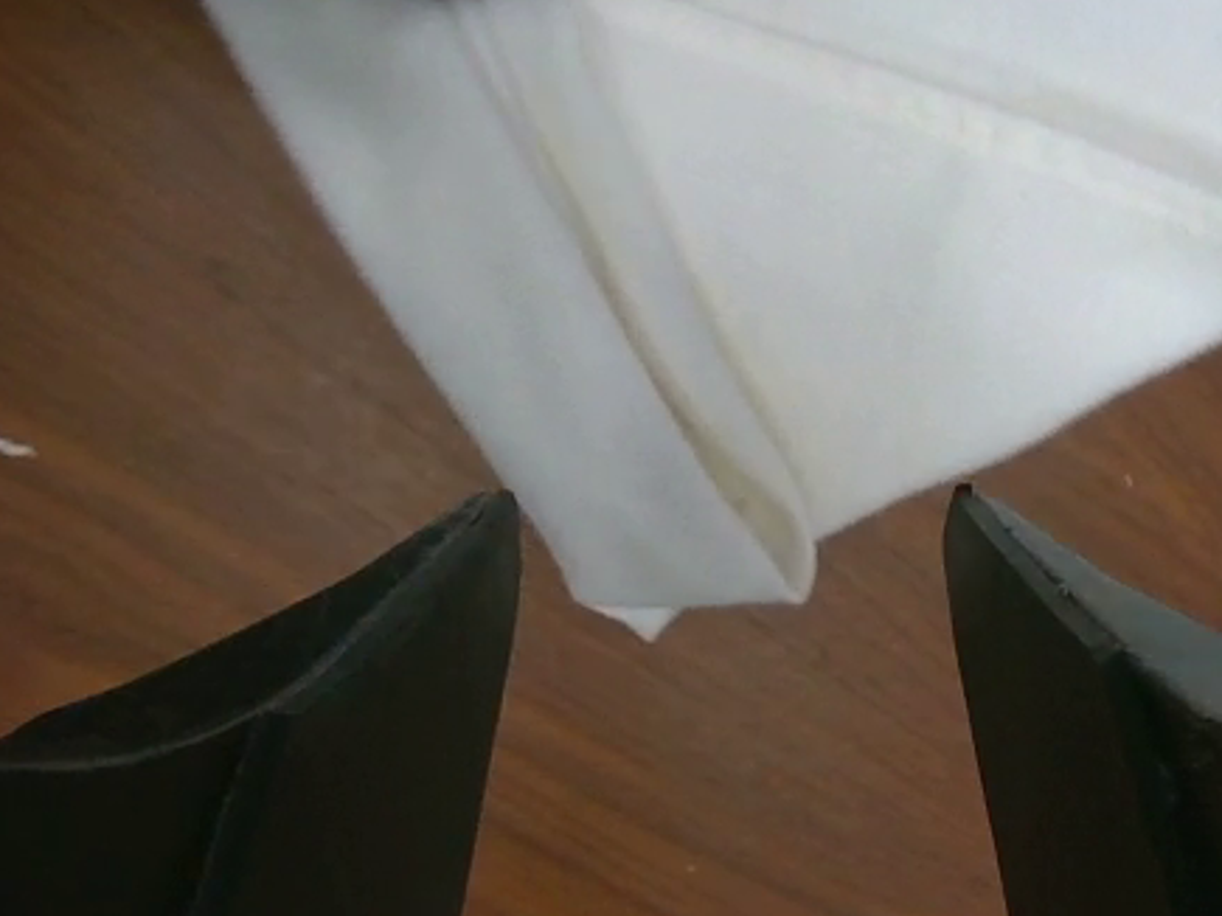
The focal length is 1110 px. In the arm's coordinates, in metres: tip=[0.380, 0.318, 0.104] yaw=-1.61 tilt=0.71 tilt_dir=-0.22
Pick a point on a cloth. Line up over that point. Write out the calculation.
Cloth: at (987, 51)
Spot straight below the gripper: (672, 400)
Gap right in the image ≈ 0.065 m
Gap up in the image ≈ 0.071 m
Image right, in the arm's axes = (cos(yaw), sin(yaw)) = (cos(-1.61), sin(-1.61)) = (-0.039, -0.999)
Image up, in the arm's axes = (-sin(yaw), cos(yaw)) = (0.999, -0.039)
Move = gap right × image right + gap up × image up = 0.065 × (-0.039, -0.999) + 0.071 × (0.999, -0.039) = (0.068, -0.068) m
Goal = tip + move = (0.380, 0.318) + (0.068, -0.068) = (0.448, 0.250) m
Distance to move = √(0.068² + (-0.068)²) = 0.096 m
Lined up before the move (within 0.02 m)? 0.096 ≥ 0.02, so no
